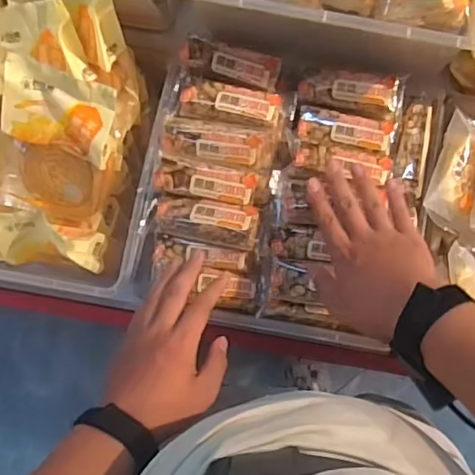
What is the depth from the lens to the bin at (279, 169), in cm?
58.7
